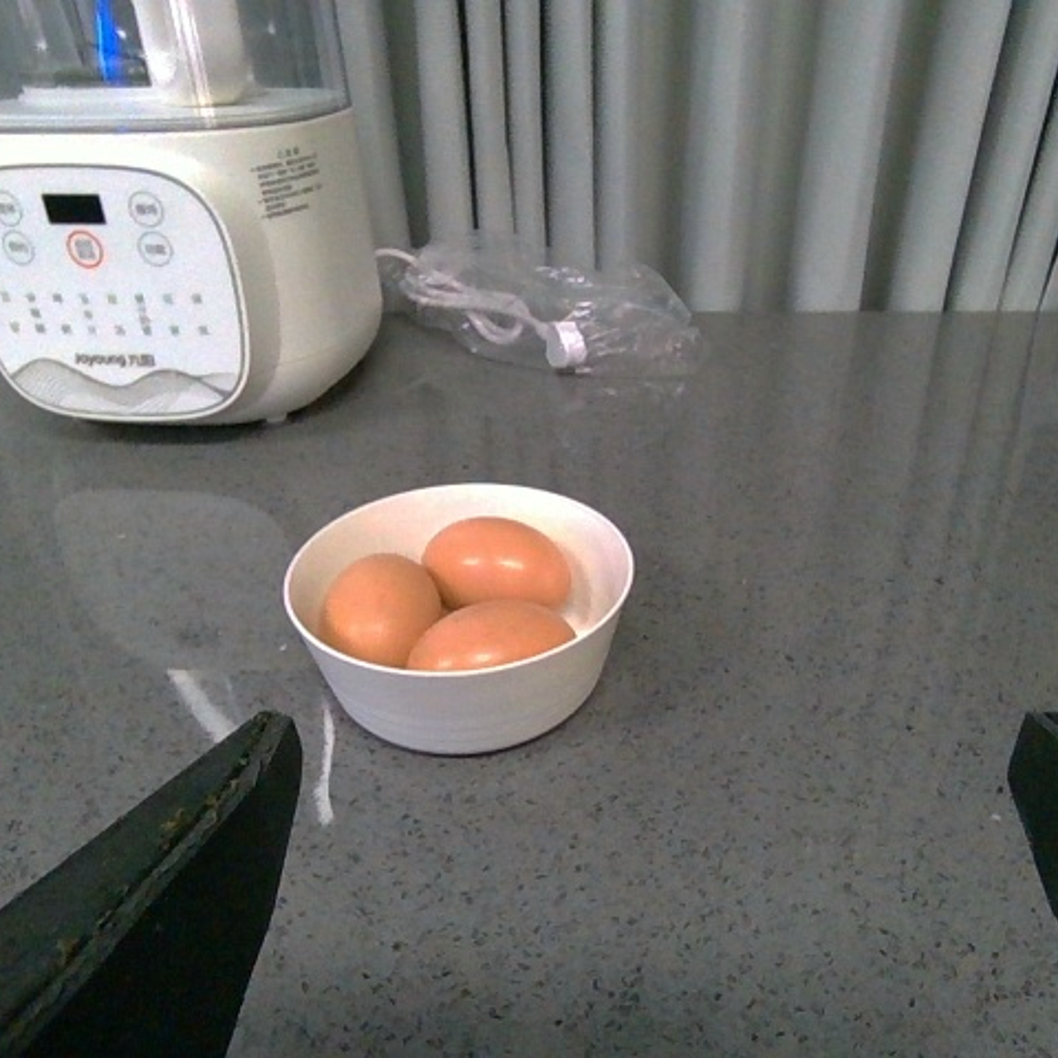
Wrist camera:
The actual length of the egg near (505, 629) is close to 49 millimeters.
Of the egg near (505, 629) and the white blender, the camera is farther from the white blender.
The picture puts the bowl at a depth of 265 millimeters.
